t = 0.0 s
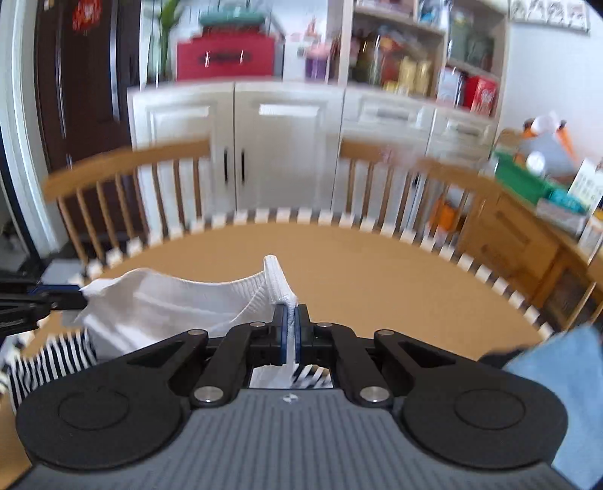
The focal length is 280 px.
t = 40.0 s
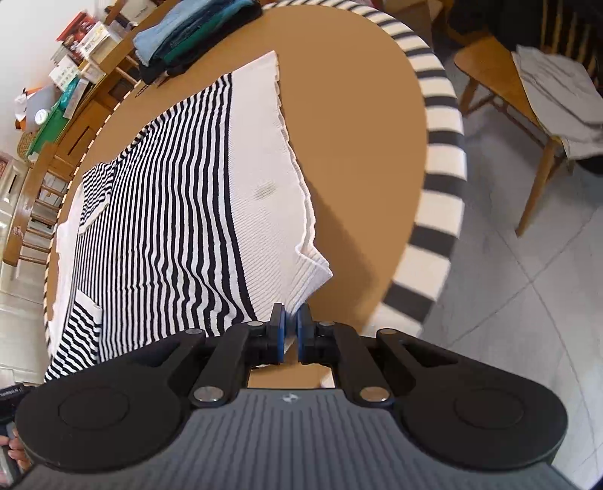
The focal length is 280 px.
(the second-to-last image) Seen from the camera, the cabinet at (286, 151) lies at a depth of 1.104 m.
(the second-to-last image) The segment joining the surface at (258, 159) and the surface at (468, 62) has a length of 1.144 m.
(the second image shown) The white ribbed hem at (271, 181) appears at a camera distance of 0.250 m.
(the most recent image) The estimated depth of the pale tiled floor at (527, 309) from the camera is 0.684 m.
